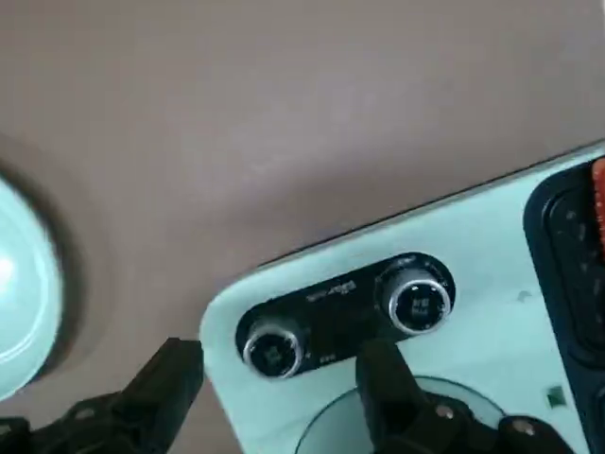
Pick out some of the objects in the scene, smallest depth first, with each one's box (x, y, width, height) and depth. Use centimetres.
white electric cooker: [200, 145, 403, 309]; 20.8 cm
white bowl: [0, 179, 62, 221]; 26.9 cm

